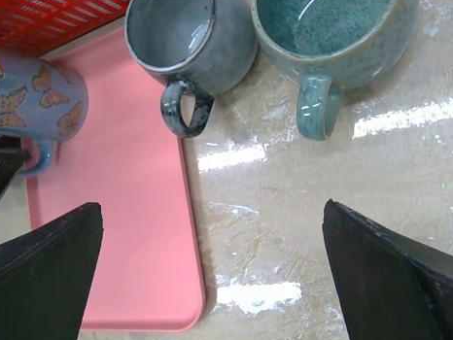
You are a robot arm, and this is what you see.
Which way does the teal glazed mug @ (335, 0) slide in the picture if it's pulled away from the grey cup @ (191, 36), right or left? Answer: Right.
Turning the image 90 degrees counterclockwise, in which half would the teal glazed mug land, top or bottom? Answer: Top.
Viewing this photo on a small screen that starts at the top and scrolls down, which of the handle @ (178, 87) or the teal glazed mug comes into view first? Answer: The teal glazed mug.
